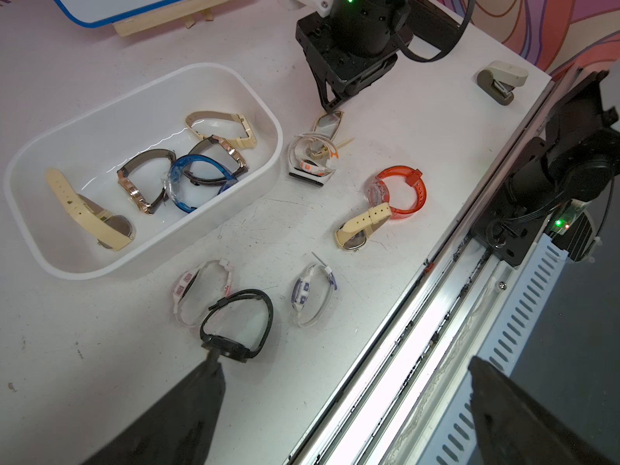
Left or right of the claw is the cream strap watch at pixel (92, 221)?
left
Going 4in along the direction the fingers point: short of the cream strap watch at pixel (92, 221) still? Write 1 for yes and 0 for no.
1
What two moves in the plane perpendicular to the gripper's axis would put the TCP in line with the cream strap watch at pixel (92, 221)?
left: 9.5in, down: 0.8in
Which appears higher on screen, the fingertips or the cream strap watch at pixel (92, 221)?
the cream strap watch at pixel (92, 221)
